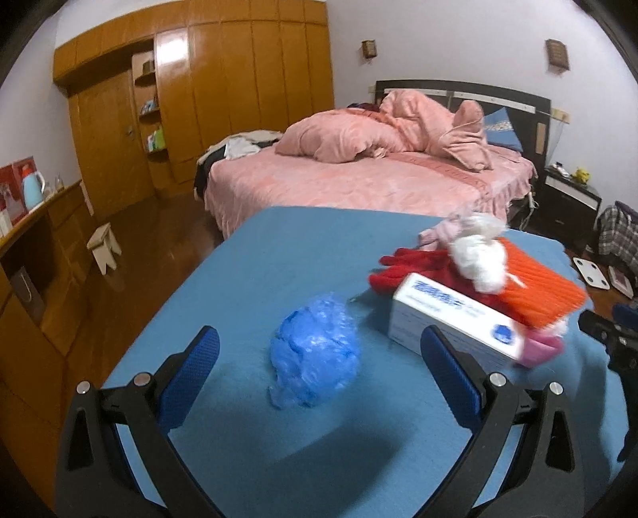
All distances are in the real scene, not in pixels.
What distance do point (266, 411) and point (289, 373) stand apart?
4.2 cm

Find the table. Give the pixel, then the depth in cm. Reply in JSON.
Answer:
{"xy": [255, 259], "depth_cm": 32.0}

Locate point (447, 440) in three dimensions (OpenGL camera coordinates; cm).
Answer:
(8.9, -12.5, -11.9)

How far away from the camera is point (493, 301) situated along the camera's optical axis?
0.496ft

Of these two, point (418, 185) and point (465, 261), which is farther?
point (418, 185)

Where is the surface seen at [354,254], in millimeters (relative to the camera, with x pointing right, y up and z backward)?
(43, 9, -311)

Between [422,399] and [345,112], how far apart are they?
1.386 m

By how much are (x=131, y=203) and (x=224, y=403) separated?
11.166ft

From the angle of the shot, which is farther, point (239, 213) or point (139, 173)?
point (139, 173)

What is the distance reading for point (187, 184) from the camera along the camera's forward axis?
247.0 centimetres

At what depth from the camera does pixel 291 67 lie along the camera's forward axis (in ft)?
7.945

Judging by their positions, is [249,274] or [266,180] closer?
[249,274]

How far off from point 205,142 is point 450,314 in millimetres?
2978

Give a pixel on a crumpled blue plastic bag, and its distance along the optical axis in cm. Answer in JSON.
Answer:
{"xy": [315, 350], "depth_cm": 15.9}

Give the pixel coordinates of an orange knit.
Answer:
(534, 278)

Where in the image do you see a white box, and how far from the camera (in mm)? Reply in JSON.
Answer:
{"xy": [451, 322], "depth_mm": 143}

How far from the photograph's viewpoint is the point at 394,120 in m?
1.052

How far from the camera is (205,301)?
0.842ft

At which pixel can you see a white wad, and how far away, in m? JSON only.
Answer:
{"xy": [479, 255], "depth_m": 0.152}

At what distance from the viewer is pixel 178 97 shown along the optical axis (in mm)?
1876

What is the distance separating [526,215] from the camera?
1208 millimetres

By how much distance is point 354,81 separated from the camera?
8.351ft
